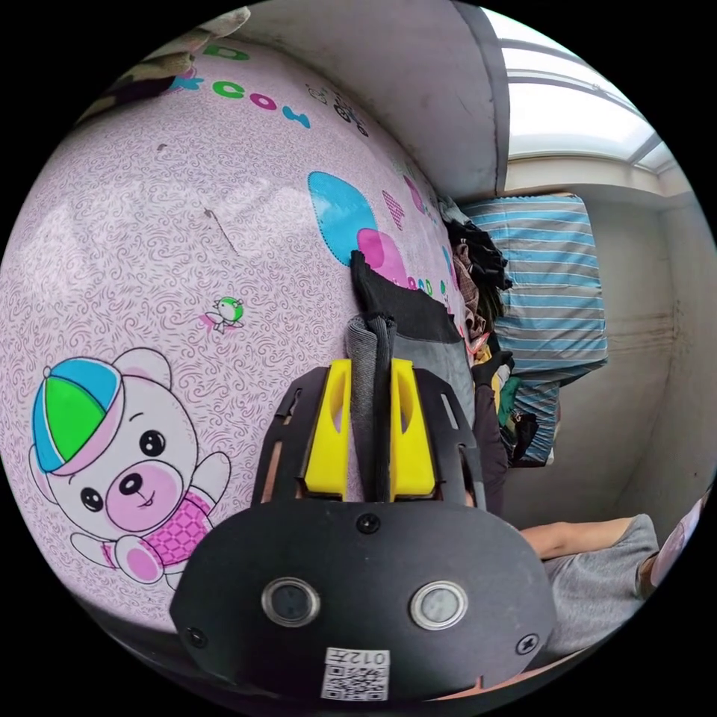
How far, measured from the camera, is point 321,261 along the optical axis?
163 millimetres

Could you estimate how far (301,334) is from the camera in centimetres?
14.2

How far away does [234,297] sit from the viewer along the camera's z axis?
0.338 feet

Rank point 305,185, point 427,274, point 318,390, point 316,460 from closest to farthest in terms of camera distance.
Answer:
point 316,460 < point 318,390 < point 305,185 < point 427,274

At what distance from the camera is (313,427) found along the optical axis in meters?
0.08

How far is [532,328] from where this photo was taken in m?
1.01

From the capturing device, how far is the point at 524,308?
39.15 inches

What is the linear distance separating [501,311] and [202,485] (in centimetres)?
113.4

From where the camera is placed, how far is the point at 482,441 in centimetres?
59.8

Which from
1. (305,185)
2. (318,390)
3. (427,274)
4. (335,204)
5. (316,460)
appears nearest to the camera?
(316,460)

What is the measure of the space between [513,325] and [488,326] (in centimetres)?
36.7

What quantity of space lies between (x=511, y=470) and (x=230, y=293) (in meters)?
2.27

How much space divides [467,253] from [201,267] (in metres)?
1.01

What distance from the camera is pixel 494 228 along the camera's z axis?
95.0cm

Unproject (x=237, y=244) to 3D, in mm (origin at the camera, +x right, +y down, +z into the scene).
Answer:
(-75, -73, 103)

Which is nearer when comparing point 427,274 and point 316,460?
point 316,460

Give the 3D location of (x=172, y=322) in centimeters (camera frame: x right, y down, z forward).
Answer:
(-9.0, -2.0, 7.6)

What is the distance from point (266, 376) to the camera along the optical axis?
4.64 inches

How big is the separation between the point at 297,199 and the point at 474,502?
8.87 inches

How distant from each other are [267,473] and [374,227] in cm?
29.1

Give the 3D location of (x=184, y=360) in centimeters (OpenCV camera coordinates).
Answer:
(-8.5, -0.2, 8.0)

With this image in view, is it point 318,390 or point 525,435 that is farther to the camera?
point 525,435

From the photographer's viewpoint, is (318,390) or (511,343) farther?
(511,343)
